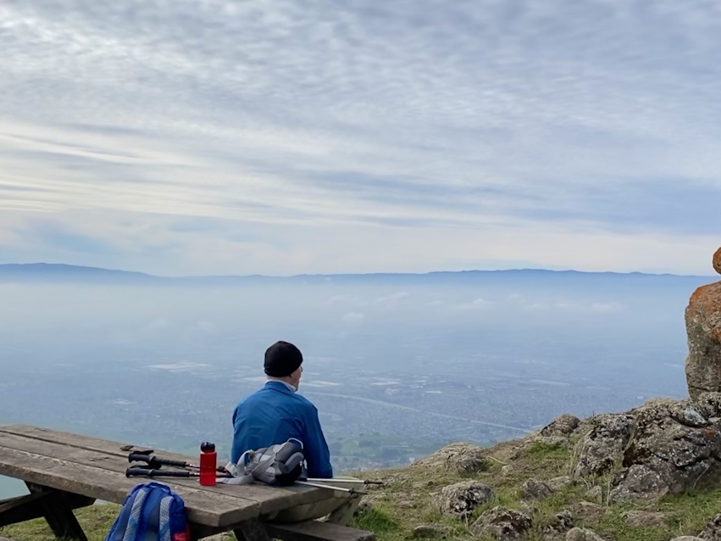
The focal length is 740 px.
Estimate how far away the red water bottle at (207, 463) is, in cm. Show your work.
Edges: (209, 441), (207, 486)
True span ≈ 35.4 cm
Span in pixels = √((209 − 207)² + (486 − 441)²) = 45 px
Distance = focal length × true span / span in pixels = 740 × 35.4 / 45 = 582.1 cm
